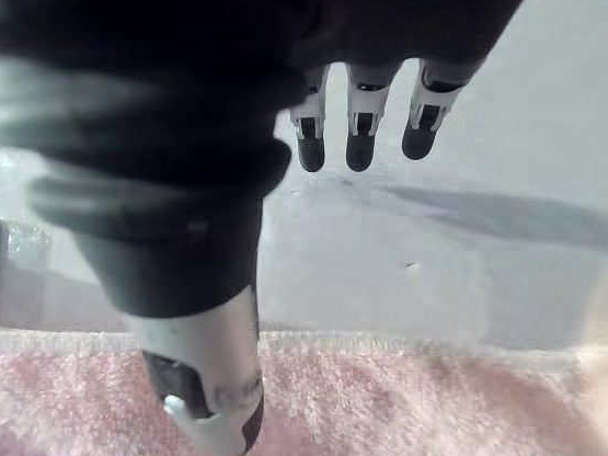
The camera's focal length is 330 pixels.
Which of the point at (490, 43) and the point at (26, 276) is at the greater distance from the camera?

the point at (26, 276)

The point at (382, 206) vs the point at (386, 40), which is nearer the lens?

the point at (386, 40)

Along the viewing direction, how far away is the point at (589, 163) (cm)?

18.9 centimetres

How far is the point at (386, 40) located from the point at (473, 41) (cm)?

2.3 centimetres

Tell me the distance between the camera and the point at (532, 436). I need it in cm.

15.1 centimetres

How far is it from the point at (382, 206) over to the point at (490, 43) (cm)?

10.7 centimetres

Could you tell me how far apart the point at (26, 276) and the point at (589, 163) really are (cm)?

31.5 centimetres

